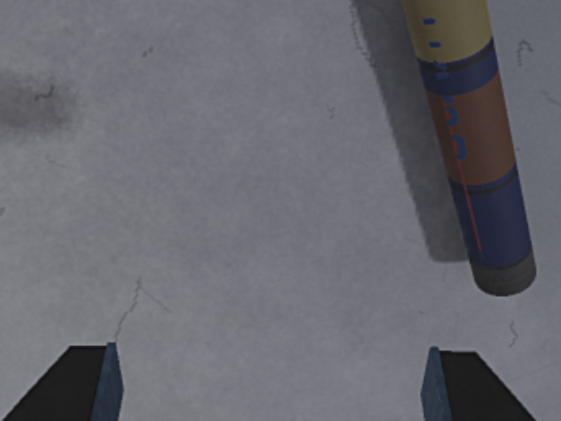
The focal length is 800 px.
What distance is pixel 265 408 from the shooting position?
0.679 feet

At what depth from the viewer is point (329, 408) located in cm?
20.8

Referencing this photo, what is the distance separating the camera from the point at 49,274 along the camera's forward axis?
0.572ft

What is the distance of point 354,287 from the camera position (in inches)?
7.08

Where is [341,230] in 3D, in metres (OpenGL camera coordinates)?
(0.013, -0.004, -0.169)

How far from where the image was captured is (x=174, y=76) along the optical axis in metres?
0.14

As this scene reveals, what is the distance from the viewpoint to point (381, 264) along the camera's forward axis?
175 mm

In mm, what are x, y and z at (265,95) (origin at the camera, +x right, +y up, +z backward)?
(-3, 21, -147)

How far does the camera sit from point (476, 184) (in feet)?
0.48

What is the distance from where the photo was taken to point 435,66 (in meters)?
0.13
